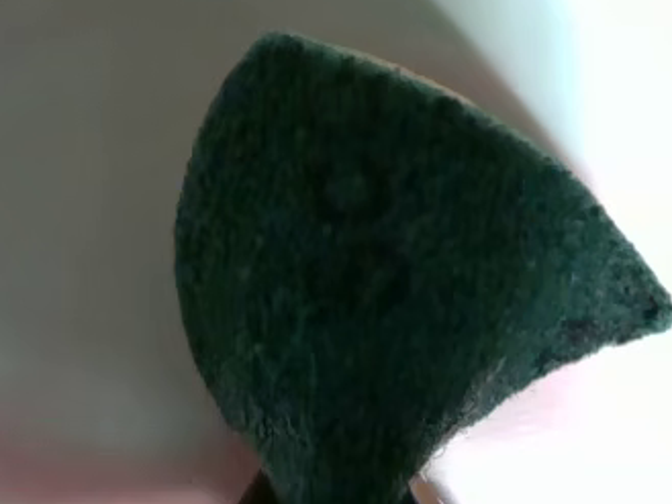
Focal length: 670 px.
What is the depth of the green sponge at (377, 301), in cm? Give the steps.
Actual span: about 5.0 cm
Endpoints: (216, 98), (472, 421)
Span in pixels = sqrt((472 - 216)^2 + (421 - 98)^2) = 412 px
Distance = focal length * actual span / span in pixels = 670 * 5.0 / 412 = 8.1 cm
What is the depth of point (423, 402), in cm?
7.6
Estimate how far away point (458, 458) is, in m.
0.111
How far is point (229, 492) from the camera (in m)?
0.100
